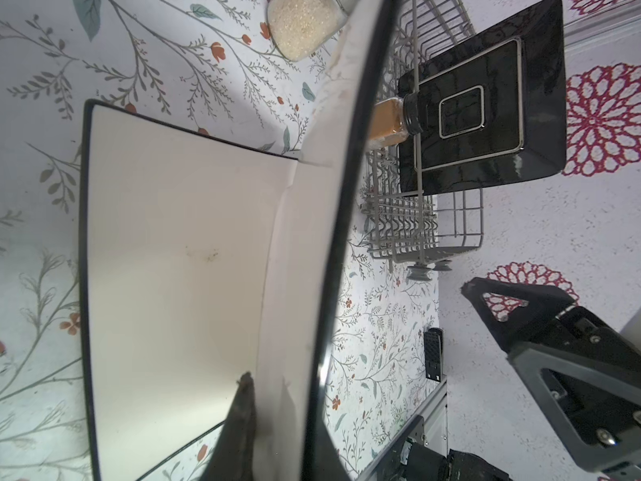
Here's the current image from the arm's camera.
Need the closer of the spot at column 478, row 149 and the spot at column 485, row 251 to the camera. Tell me briefly. Answer: The spot at column 478, row 149 is closer to the camera.
Which of the two, the spot at column 370, row 298 or the spot at column 464, row 266, is further from the camera? Tell me briefly. Answer: I think the spot at column 464, row 266.
How far is the spot at column 450, row 276 from where the picture was taken? Tell me briefly. Answer: Approximately 80.1 centimeters.
